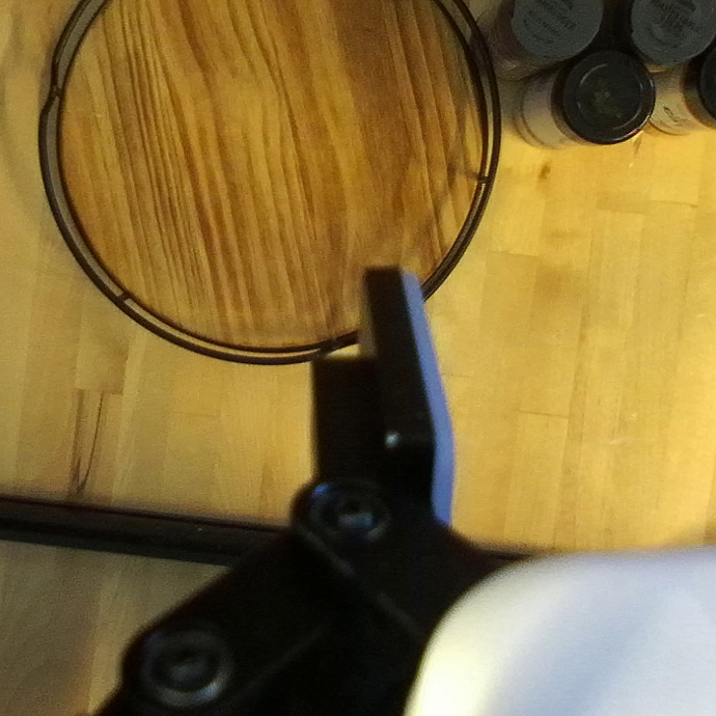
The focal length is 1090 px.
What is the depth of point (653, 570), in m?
0.079
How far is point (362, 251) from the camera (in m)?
0.588
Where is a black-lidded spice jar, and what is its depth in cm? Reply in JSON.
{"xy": [582, 101], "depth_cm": 50.0}
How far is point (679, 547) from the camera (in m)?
0.619
